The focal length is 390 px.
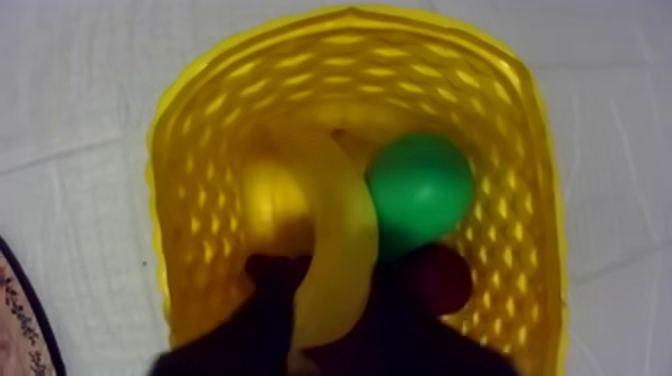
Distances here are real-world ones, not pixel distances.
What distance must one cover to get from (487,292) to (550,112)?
15.2 centimetres

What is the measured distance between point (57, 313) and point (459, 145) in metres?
0.311

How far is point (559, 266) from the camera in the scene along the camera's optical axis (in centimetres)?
15.4

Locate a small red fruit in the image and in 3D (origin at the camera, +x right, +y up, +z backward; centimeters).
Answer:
(447, 282), at (5.6, -5.2, -20.9)

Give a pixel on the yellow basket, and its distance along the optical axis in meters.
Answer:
(197, 211), 0.167 meters

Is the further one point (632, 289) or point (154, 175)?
point (632, 289)

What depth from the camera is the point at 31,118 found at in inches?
9.35

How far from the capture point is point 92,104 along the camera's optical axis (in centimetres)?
24.3

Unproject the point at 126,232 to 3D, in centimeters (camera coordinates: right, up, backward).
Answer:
(-15.3, -3.0, -23.8)

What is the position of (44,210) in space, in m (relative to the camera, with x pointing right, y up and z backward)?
(-0.233, -0.016, -0.233)

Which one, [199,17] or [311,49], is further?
[199,17]

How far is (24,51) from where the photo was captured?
0.241 metres

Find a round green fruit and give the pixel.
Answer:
(420, 191)

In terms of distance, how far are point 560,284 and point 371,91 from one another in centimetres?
14.0

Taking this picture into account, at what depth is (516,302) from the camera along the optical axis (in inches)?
7.50

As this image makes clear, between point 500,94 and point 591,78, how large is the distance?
0.172m

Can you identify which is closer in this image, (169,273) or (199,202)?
(169,273)

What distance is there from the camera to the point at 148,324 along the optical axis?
233 millimetres

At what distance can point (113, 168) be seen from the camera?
0.241 meters

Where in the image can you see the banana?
[345,215]

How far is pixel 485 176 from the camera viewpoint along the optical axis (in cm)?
20.7
